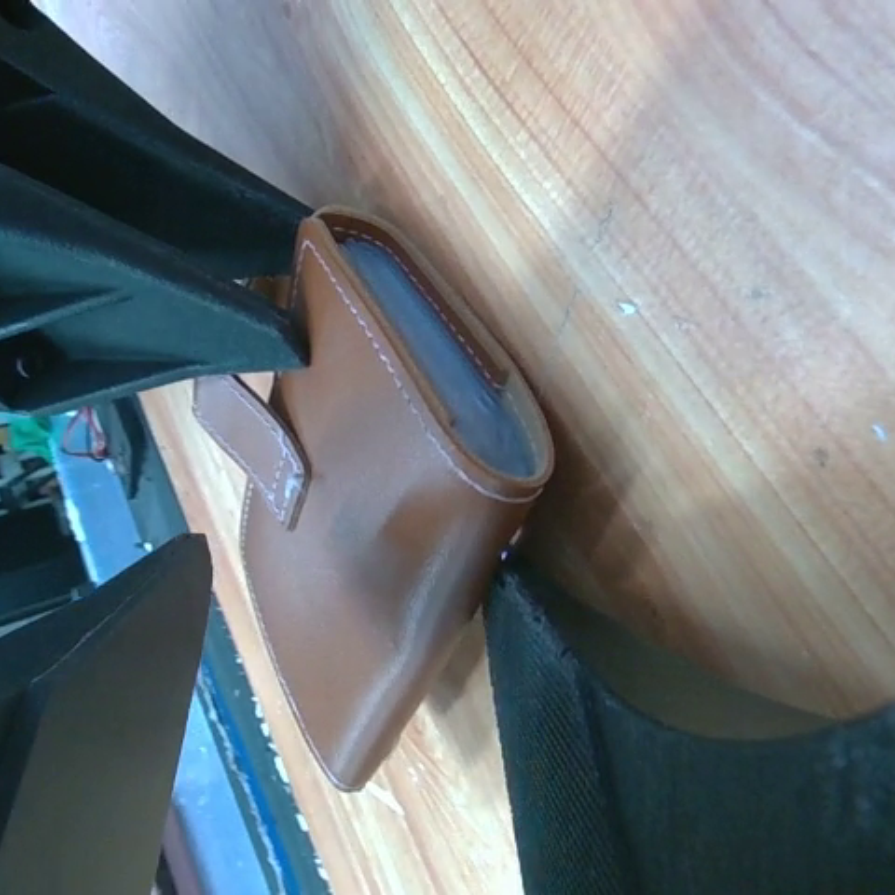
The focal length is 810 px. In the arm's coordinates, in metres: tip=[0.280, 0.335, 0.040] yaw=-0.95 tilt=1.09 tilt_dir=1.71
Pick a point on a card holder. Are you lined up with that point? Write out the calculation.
Card holder: at (394, 455)
Where the gripper would land, going straight down: (348, 546)
Error right in the picture ≈ 0.013 m
Error up in the picture ≈ 0.023 m
Picture right, in the arm's axes = (cos(yaw), sin(yaw)) = (cos(-0.95), sin(-0.95)) = (0.582, -0.813)
Picture up, in the arm's axes = (-sin(yaw), cos(yaw)) = (0.813, 0.582)
Move = error right * picture right + error up * picture up = 0.013 * (0.582, -0.813) + 0.023 * (0.813, 0.582) = (0.026, 0.003) m
New position = tip + move = (0.280, 0.335) + (0.026, 0.003) = (0.306, 0.338) m
Length of the move = sqrt(0.026^2 + 0.003^2) = 0.026 m
Lined up (within 0.02 m)? 0.026 >= 0.02, so no
